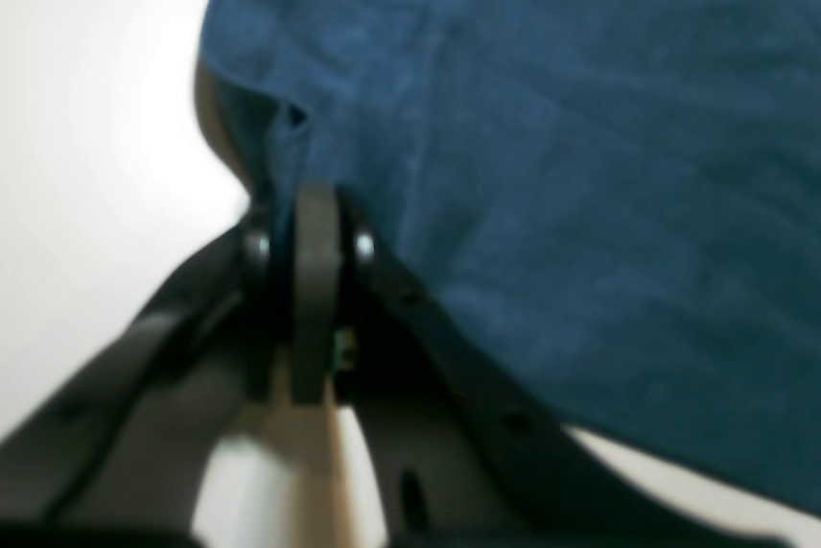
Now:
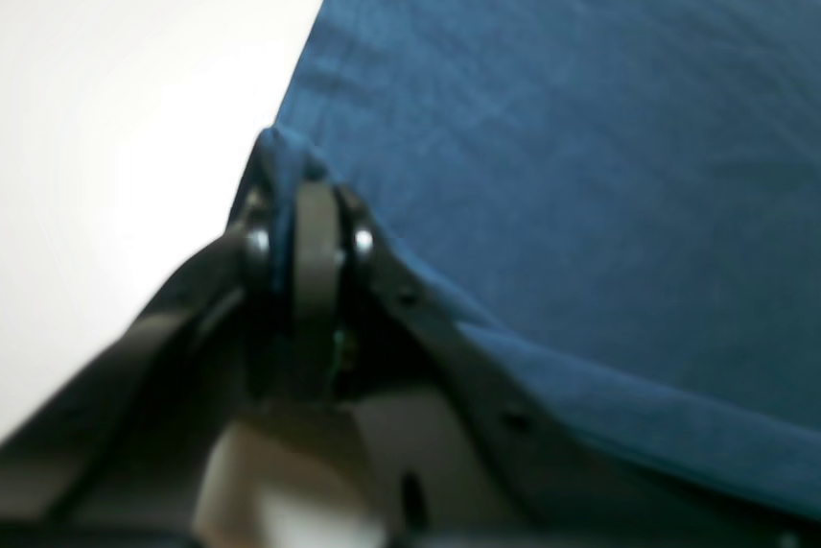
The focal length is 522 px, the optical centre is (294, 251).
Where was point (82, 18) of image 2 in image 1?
out of view
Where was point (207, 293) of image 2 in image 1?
on the gripper
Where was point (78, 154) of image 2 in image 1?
out of view
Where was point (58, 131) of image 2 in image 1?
out of view
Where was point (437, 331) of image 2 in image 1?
on the gripper
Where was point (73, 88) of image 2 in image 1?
out of view
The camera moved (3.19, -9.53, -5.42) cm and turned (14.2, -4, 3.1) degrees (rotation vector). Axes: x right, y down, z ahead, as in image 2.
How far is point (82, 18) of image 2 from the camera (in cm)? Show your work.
Match in image 1: out of view, so can't triangulate
Estimated depth ≈ 26.1 cm
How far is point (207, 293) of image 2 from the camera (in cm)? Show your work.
Match in image 1: it moves with the camera, so can't triangulate
Estimated depth ≈ 8.7 cm
